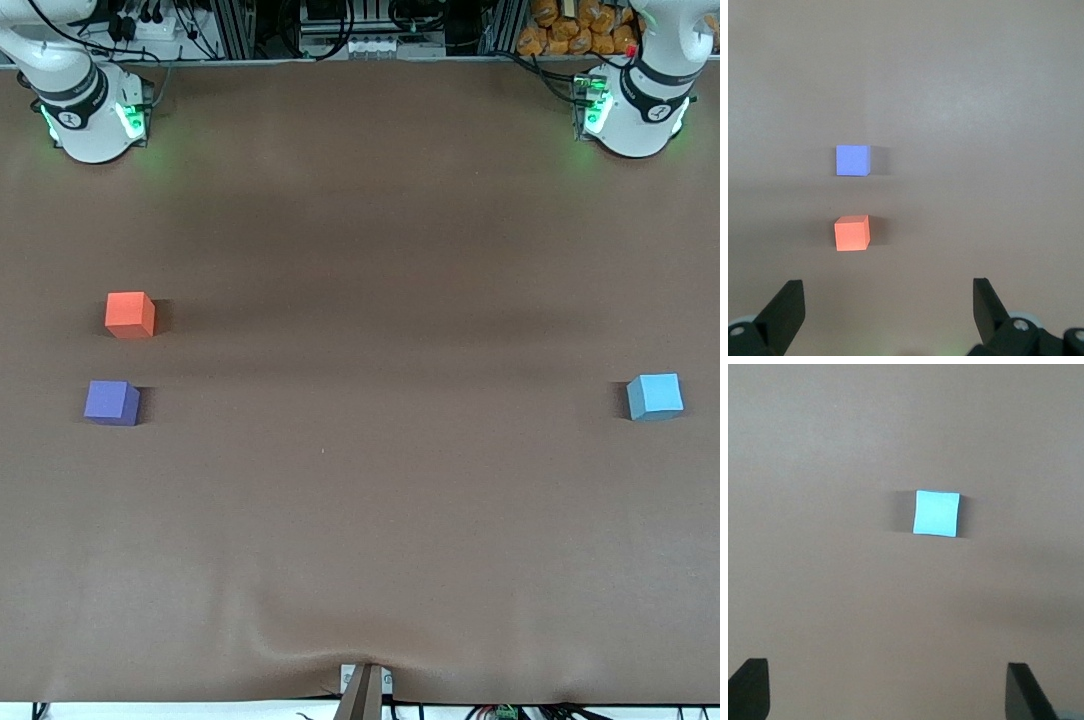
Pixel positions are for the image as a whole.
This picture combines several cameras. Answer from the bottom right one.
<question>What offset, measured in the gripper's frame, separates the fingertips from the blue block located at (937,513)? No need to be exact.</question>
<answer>right: 0.04 metres; up: 0.05 metres; forward: 0.40 metres</answer>
